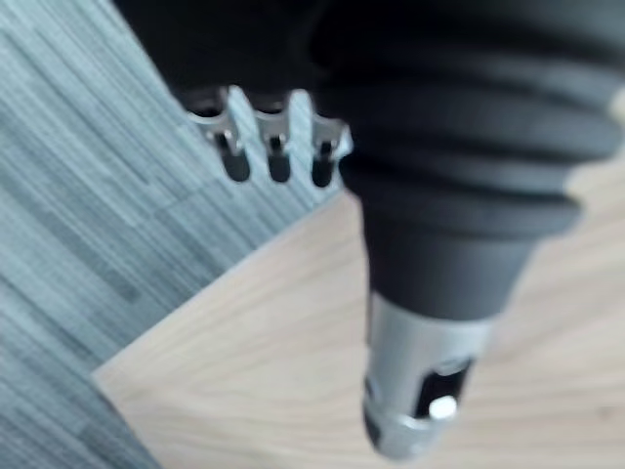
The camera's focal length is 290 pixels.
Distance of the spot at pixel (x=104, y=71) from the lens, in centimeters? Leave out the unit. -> 76.3
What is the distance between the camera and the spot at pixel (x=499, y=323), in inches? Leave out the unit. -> 3.2
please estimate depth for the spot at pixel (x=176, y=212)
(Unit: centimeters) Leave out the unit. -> 72.9
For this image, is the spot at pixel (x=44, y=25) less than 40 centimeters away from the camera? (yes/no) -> no
